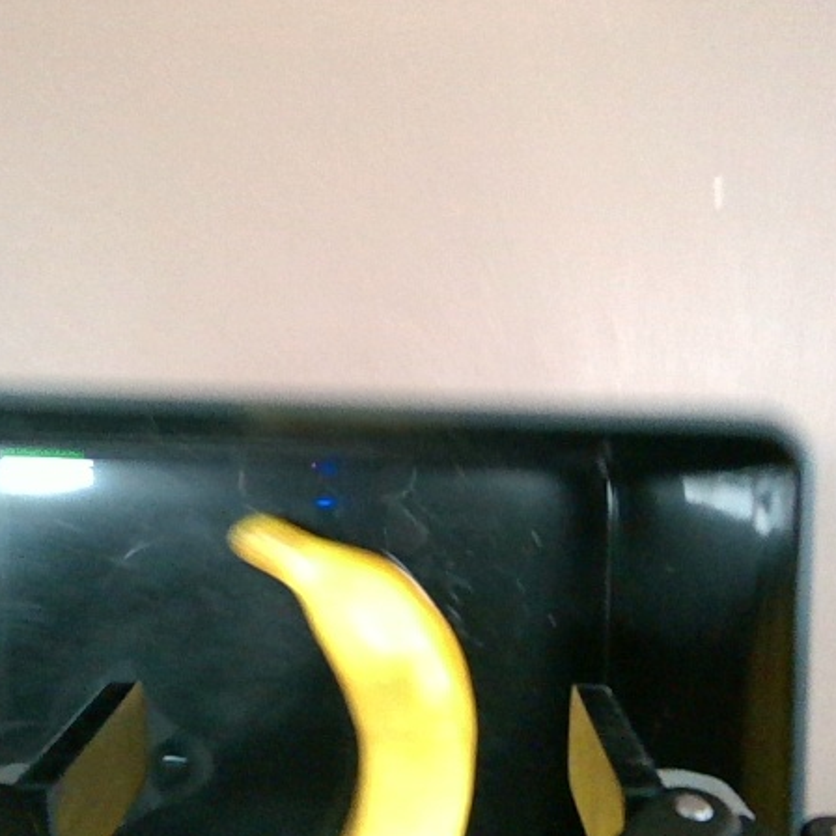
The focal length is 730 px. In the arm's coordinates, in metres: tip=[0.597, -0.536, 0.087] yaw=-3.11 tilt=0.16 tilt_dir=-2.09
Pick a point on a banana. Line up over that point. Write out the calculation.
Banana: pixel (398, 706)
Going straight down, the gripper lands at: (354, 662)
Offset right in the image ≈ 0.014 m
Offset up in the image ≈ -0.012 m
Image right, in the arm's axes = (cos(yaw), sin(yaw)) = (cos(-3.11), sin(-3.11)) = (-1.000, -0.032)
Image up, in the arm's axes = (-sin(yaw), cos(yaw)) = (0.032, -1.000)
Move = offset right * image right + offset up * image up = 0.014 * (-1.000, -0.032) + (-0.012) * (0.032, -1.000) = (-0.014, 0.012) m
New position = tip + move = (0.597, -0.536) + (-0.014, 0.012) = (0.583, -0.524) m
Length of the move = sqrt((-0.014)^2 + 0.012^2) = 0.018 m
Lined up before the move (within 0.02 m)? 0.018 < 0.02, so yes
